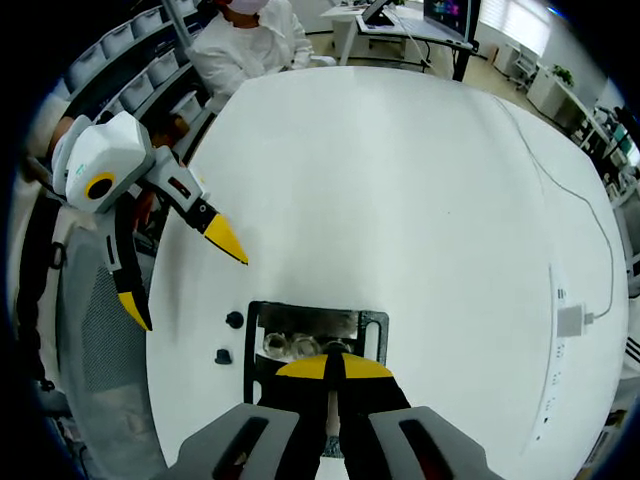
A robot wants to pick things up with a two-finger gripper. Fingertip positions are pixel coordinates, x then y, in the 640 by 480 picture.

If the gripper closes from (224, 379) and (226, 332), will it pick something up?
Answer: Yes

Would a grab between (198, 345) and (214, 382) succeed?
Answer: No

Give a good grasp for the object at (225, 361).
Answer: [[213, 363], [236, 350]]

